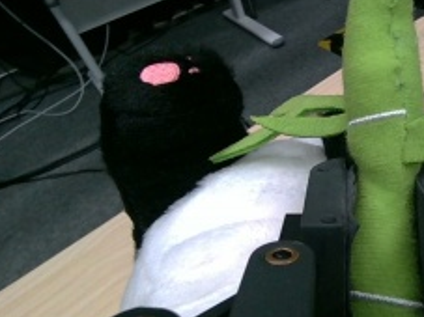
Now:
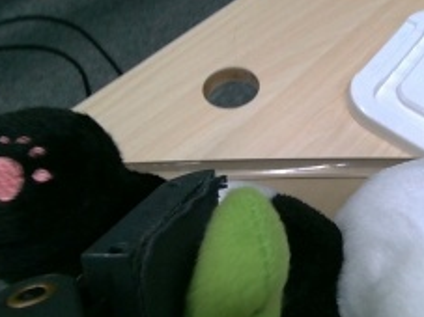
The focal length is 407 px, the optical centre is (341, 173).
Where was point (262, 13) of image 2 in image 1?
hidden
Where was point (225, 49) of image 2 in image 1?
hidden
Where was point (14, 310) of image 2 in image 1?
on the gripper
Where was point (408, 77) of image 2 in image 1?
out of view
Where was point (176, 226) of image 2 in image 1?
on the gripper
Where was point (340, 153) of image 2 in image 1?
out of view
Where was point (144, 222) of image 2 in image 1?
on the gripper
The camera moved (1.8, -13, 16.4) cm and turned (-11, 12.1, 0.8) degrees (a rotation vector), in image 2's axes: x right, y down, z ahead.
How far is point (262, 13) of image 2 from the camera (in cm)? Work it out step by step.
Same point in image 1: hidden, so can't triangulate
Estimated depth ≈ 41.7 cm
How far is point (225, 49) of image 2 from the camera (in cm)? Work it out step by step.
Same point in image 1: hidden, so can't triangulate
Estimated depth ≈ 38.6 cm
